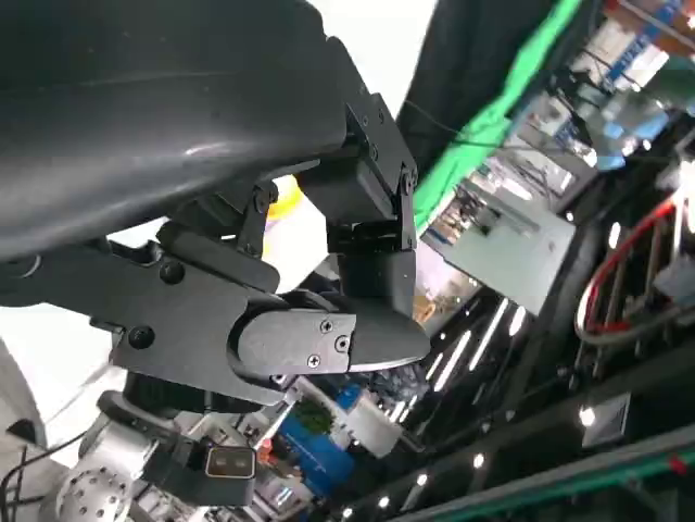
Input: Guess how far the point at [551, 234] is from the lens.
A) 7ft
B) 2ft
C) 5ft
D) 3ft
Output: C
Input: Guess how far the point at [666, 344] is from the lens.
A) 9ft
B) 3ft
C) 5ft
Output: A
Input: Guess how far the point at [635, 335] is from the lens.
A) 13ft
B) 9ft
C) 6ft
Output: B
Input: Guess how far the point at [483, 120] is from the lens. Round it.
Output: 3ft.
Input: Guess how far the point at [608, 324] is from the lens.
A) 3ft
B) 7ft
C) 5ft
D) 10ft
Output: D
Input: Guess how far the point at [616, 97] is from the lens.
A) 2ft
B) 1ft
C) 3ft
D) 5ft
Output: C
